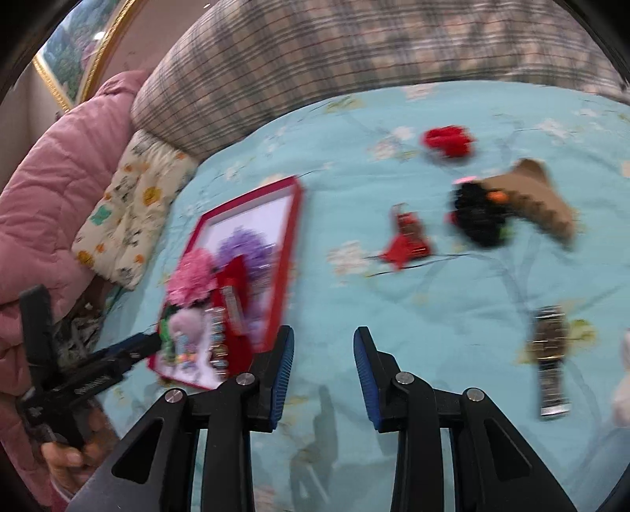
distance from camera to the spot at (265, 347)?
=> approximately 8.0in
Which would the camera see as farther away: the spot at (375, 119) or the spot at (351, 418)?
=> the spot at (375, 119)
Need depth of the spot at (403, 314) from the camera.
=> approximately 7.6in
